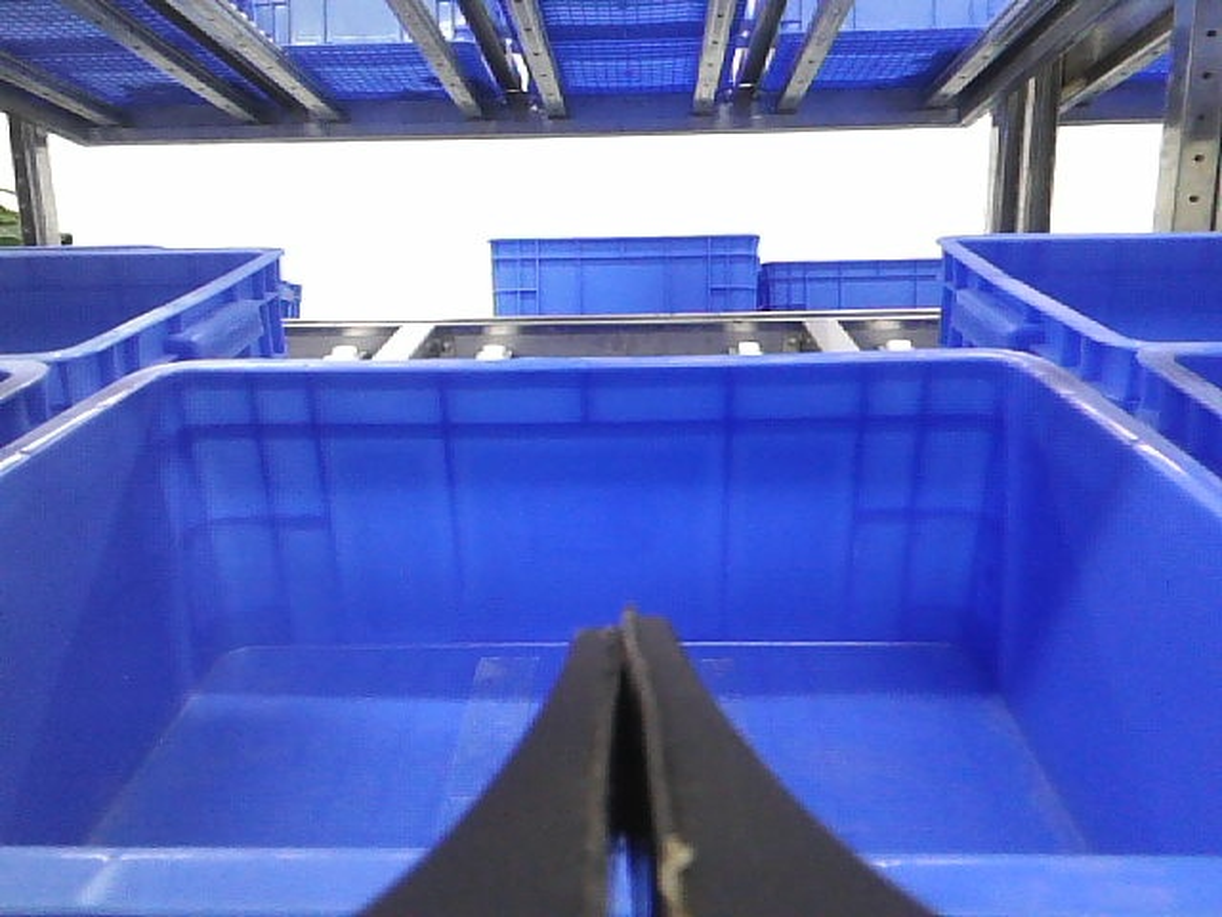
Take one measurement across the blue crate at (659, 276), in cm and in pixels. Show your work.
Real span ≈ 42.6 cm
Edges: (494, 278), (757, 273)
Span in pixels = sqrt((757 - 494)^2 + (278 - 273)^2) = 263 px
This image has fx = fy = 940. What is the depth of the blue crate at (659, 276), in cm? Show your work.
Distance from the camera = focal length * real span / span in pixels = 940 * 42.6 / 263 = 152.3 cm
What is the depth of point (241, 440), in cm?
47.0
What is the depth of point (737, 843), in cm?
6.9
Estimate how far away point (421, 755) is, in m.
0.435
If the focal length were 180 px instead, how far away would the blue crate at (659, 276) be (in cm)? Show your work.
Distance from the camera = focal length * real span / span in pixels = 180 * 42.6 / 263 = 29.2 cm
